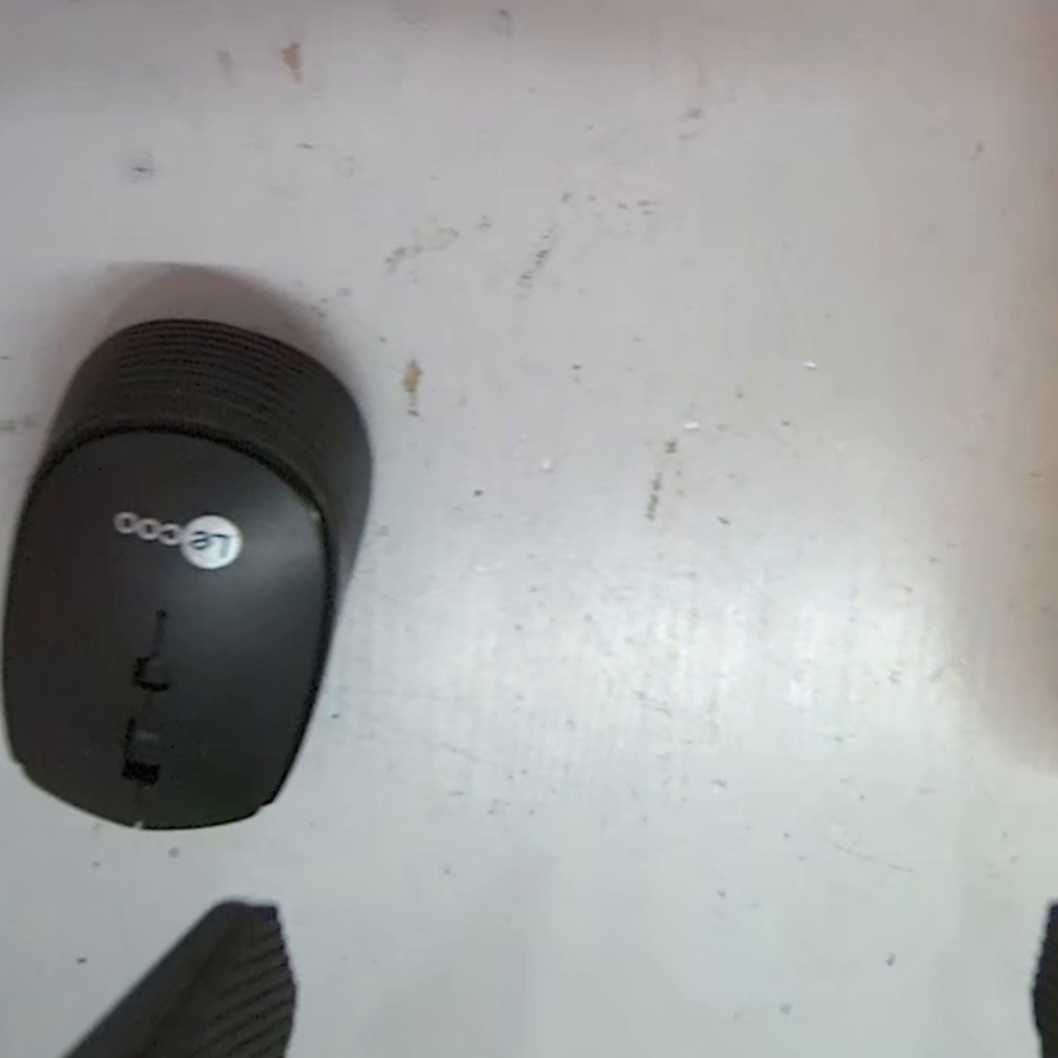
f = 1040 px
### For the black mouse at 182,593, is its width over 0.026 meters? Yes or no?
yes

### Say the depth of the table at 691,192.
about 21 centimeters

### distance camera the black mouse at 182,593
about 18 centimeters

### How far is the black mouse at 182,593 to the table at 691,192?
about 12 centimeters

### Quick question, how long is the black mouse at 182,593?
about 10 centimeters

